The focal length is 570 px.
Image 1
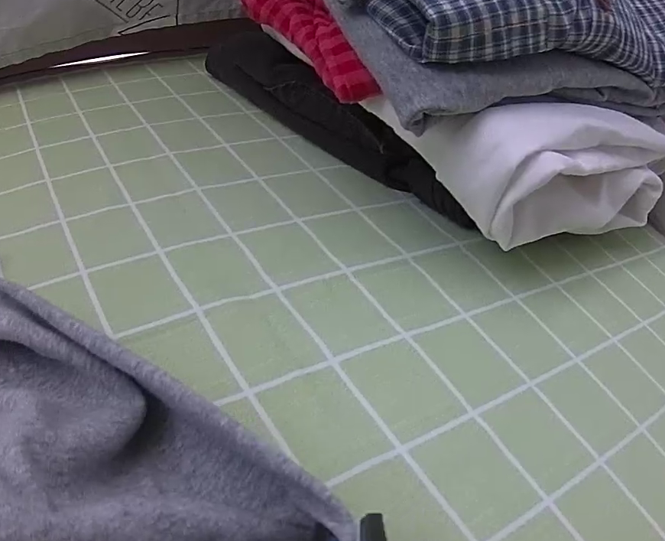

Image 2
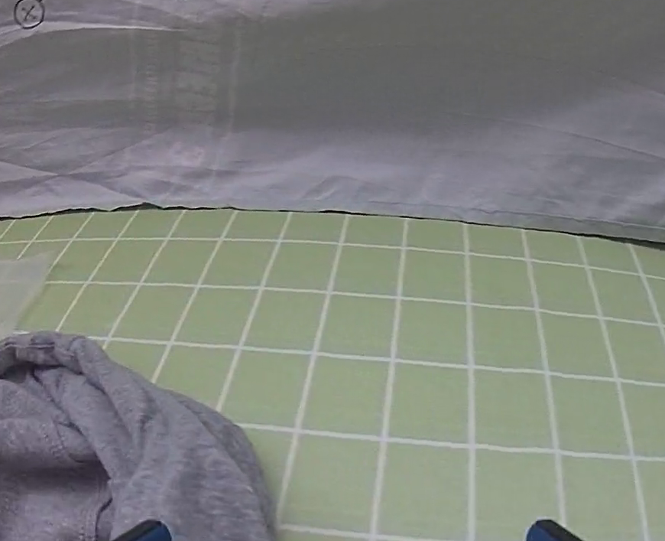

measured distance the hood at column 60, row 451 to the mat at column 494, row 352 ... 0.209 metres.
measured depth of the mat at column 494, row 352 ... 0.276 metres.
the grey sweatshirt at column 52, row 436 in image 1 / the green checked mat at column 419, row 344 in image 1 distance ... 0.157 metres.
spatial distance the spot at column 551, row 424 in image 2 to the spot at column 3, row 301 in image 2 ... 0.334 metres.
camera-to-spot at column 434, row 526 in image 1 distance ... 0.176 metres.
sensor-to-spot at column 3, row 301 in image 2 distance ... 0.331 metres.
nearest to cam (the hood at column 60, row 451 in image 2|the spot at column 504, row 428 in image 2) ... The hood at column 60, row 451 in image 2.
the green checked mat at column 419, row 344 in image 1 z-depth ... 0.246 metres.
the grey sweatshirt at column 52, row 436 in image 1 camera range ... 0.145 metres.
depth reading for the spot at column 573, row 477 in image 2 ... 0.216 metres.
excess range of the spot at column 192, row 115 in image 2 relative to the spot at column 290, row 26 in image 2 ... 0.057 metres.
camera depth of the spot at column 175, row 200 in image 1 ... 0.302 metres.
